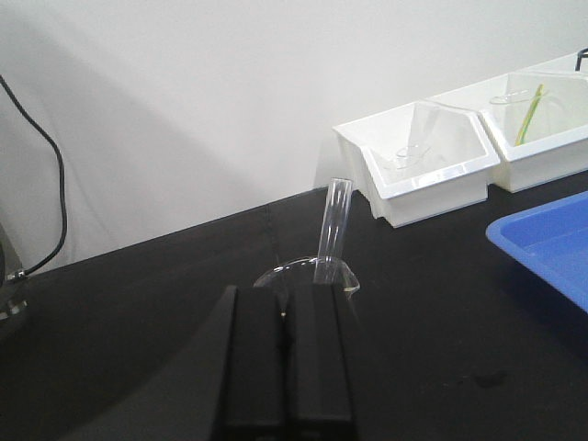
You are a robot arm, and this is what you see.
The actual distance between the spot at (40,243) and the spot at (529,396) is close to 79.5 centimetres.
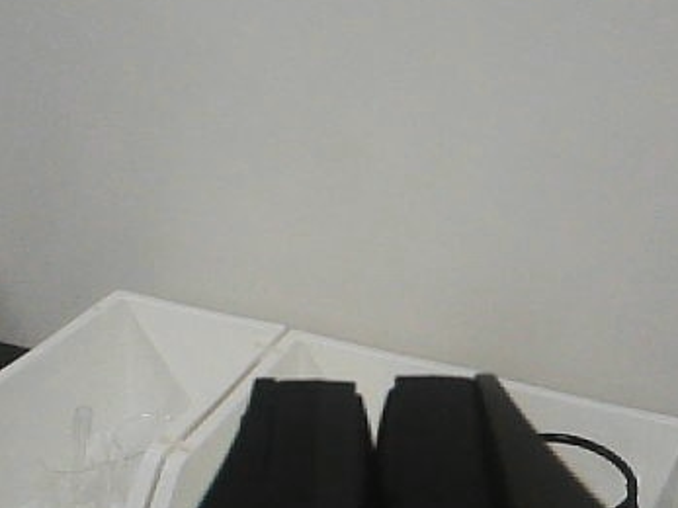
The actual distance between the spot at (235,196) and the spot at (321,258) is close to 8.9 centimetres.
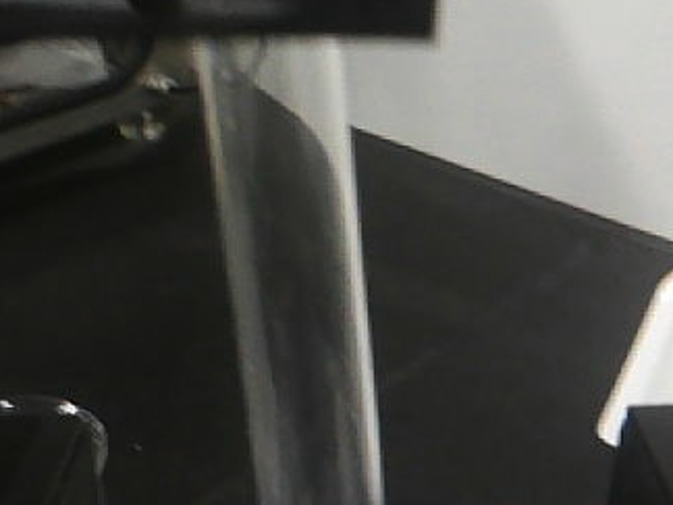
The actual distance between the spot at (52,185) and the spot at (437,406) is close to 43.8 centimetres.
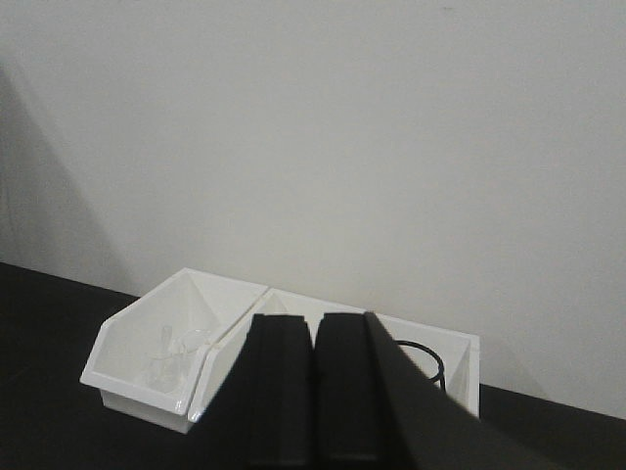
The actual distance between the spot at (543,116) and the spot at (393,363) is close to 60.0 centimetres.
